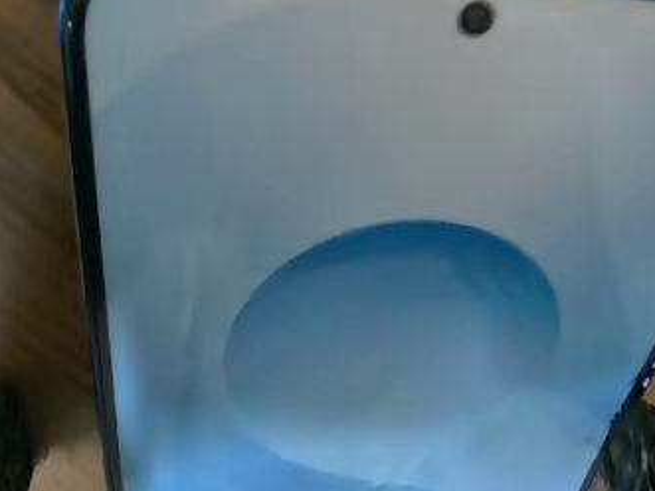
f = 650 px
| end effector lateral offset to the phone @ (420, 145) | 13 millimetres to the right |
